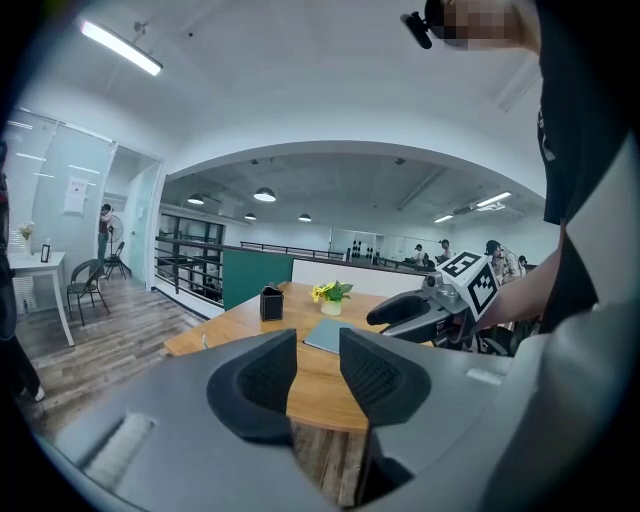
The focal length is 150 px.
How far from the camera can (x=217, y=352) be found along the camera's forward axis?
65mm

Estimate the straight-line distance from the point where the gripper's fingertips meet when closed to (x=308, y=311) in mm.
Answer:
681

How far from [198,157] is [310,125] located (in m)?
1.746

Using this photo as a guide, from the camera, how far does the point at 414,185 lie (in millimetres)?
3622

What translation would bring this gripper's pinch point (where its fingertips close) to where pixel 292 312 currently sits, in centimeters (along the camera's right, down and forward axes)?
(-14.6, 23.1, 60.4)

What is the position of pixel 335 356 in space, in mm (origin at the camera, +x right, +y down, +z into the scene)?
(48, 325, 429)

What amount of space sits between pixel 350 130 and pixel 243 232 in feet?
18.651

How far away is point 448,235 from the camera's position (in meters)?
4.623

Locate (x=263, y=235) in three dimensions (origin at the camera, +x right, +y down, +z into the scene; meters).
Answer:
(-2.216, -0.771, 5.643)

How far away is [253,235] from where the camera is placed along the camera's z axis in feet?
18.701

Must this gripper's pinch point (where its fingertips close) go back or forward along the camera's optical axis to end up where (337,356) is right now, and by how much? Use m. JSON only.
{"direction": "forward", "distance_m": 0.318}

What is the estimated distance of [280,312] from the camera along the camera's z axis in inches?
24.43

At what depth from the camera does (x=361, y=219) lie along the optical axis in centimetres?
515.5

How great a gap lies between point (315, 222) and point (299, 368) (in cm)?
520.1

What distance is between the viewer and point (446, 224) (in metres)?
4.595

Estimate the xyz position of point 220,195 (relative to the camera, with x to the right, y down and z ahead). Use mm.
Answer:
(-3651, -2190, 4725)

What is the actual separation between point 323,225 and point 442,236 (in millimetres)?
4486

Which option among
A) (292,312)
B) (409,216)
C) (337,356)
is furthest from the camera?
(409,216)

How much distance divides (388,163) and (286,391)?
13.185ft

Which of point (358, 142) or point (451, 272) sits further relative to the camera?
point (358, 142)

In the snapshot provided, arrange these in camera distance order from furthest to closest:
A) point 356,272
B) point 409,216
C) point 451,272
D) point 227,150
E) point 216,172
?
point 409,216, point 216,172, point 227,150, point 356,272, point 451,272

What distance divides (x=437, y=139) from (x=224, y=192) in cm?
606.8

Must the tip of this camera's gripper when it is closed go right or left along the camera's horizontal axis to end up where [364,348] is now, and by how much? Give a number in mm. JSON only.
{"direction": "right", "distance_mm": 18}

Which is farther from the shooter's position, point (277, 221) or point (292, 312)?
point (277, 221)

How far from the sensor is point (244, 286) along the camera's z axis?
129.3cm

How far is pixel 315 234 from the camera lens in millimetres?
5359
